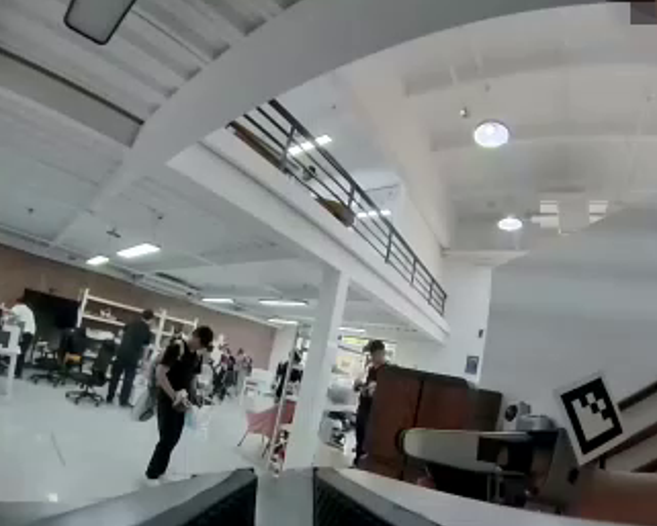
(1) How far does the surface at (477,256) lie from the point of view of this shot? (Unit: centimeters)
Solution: 776.1 centimeters
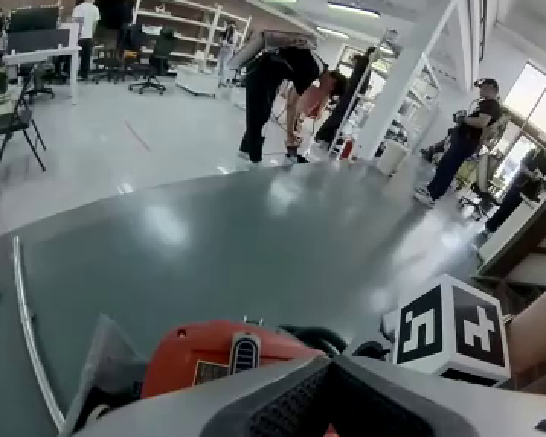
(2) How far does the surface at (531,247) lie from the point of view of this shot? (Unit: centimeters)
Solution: 103.0 centimeters
